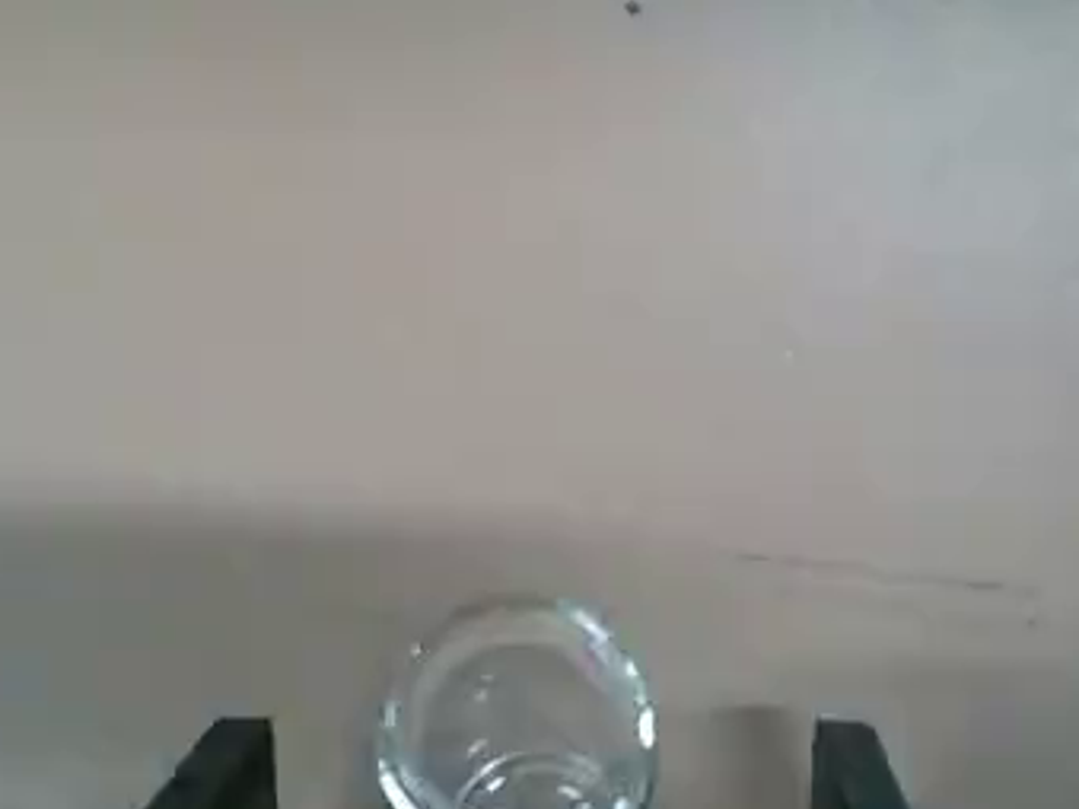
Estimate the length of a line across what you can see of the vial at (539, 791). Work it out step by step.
Actual size ≈ 2.5 cm
Edges: (380, 791), (650, 791)
Apparent size = 650 - 380 = 270 px
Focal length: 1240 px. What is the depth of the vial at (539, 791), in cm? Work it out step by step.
Distance = focal length * actual size / apparent size = 1240 * 2.5 / 270 = 11.5 cm
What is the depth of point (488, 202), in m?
0.22
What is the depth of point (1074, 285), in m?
0.21
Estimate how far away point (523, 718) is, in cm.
11.1
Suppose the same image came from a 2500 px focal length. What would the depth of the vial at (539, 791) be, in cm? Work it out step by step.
Distance = focal length * actual size / apparent size = 2500 * 2.5 / 270 = 23.1 cm
